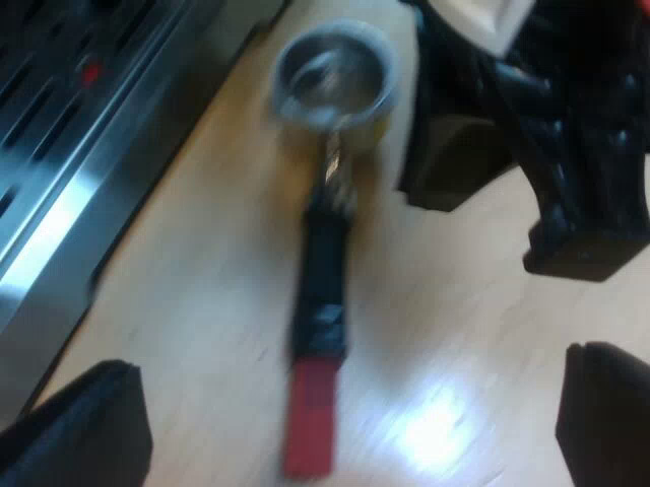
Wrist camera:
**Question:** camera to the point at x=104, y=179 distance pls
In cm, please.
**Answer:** 27.0 cm

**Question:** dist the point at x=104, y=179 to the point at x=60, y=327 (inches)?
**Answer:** 2.7 in

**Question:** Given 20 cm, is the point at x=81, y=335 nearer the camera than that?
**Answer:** no

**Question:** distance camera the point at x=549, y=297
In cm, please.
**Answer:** 30.7 cm

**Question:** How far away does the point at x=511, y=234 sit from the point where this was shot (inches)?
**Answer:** 12.5 in

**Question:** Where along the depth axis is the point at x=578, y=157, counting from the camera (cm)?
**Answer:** 13.5 cm

